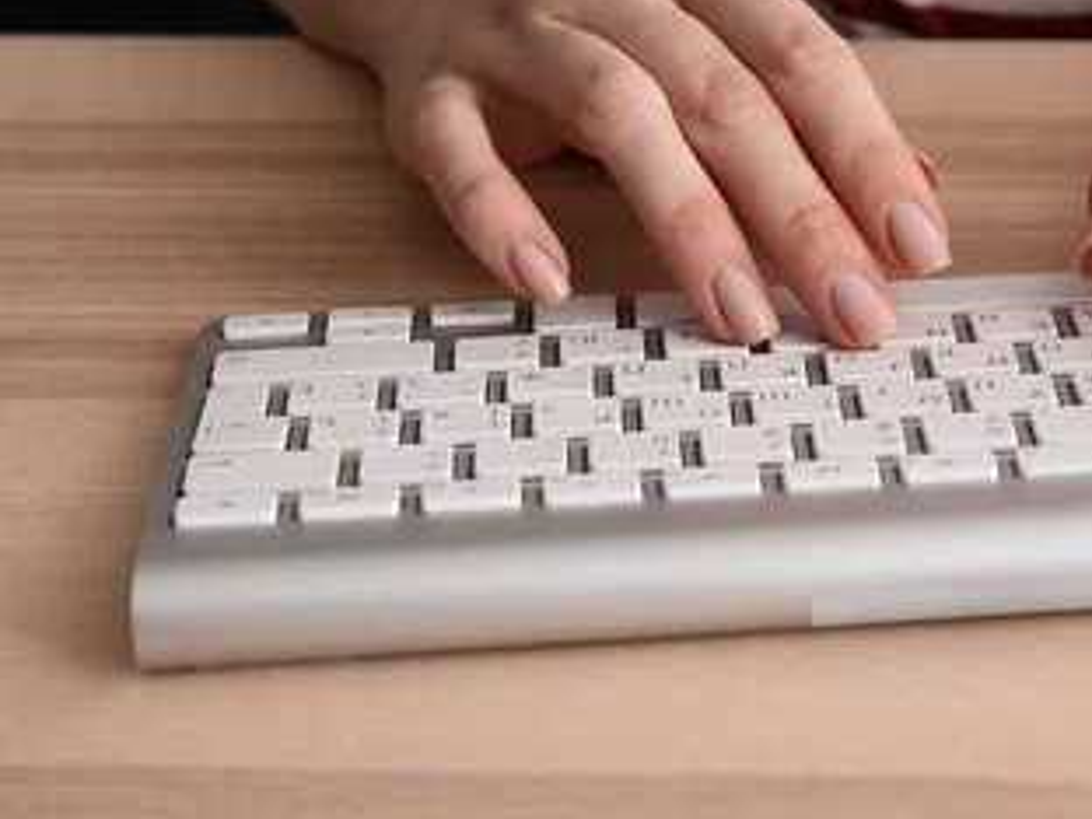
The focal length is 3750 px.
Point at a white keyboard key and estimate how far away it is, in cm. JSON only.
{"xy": [320, 362], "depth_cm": 65.7}
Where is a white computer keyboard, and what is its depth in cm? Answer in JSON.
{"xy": [960, 467], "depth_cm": 61.1}
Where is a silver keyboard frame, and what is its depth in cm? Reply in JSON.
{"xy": [985, 530], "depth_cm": 59.5}
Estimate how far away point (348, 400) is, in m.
0.64
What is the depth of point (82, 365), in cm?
67.9
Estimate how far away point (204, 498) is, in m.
0.60
